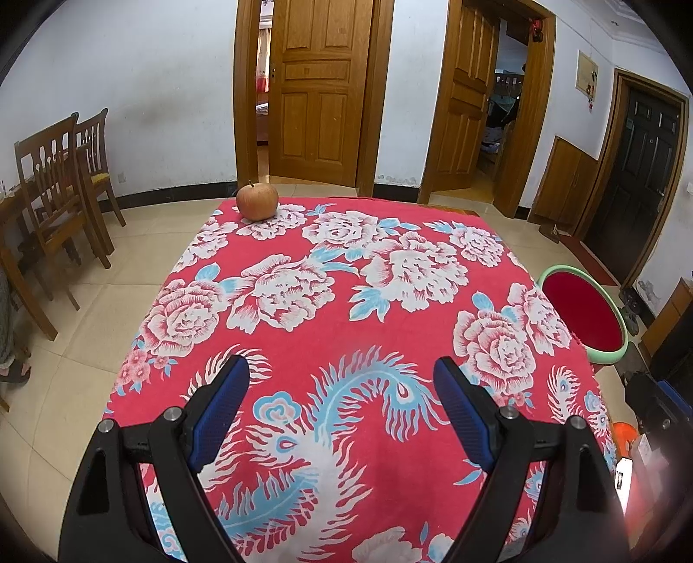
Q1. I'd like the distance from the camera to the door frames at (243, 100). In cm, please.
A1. 132.2 centimetres

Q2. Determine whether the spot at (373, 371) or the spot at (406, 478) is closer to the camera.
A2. the spot at (406, 478)

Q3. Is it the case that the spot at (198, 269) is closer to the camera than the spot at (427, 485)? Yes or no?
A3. no

